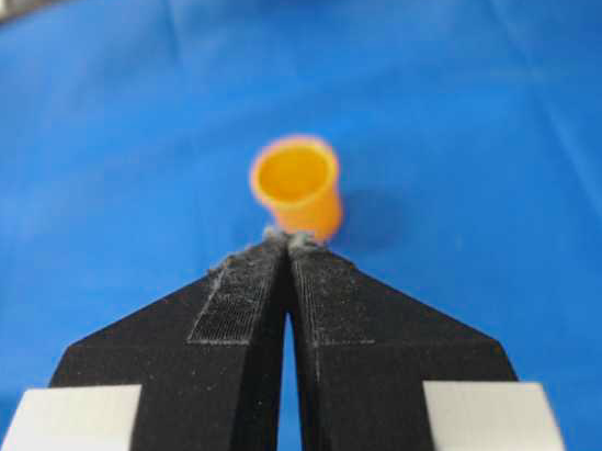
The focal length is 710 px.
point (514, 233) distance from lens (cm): 50.7
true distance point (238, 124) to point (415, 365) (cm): 56.3
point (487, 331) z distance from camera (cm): 46.7
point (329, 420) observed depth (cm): 8.1
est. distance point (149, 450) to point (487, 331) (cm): 41.6
